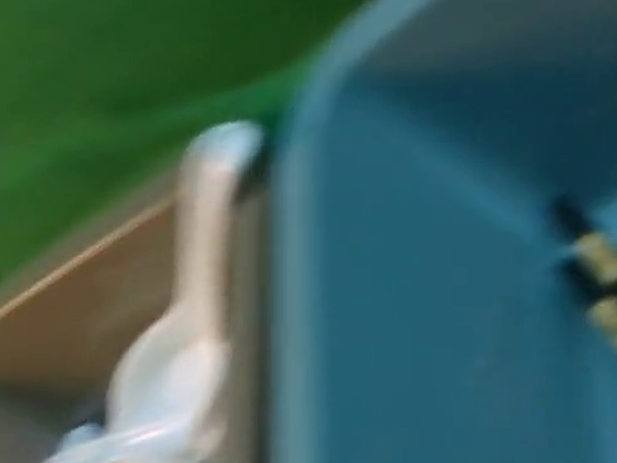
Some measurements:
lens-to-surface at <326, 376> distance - 25cm
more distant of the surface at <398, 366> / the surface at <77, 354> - the surface at <77, 354>
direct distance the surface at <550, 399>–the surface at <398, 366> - 4cm
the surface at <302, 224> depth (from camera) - 28cm
